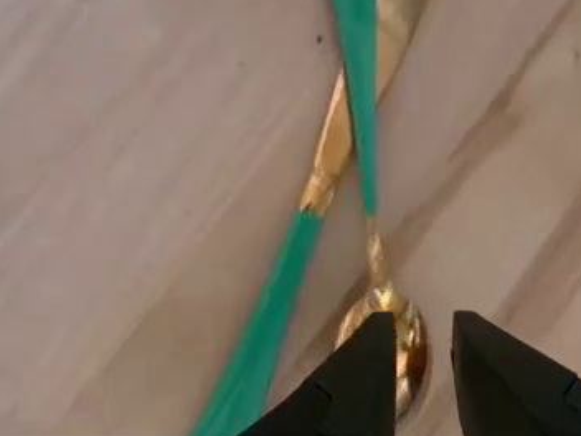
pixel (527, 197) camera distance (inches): 7.1
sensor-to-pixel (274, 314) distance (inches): 6.7
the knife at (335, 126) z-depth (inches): 6.8
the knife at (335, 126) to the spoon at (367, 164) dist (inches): 0.6
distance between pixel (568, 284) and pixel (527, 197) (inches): 1.4
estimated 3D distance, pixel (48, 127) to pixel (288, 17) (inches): 3.1
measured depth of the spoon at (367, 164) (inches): 6.8
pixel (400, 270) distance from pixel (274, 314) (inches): 1.7
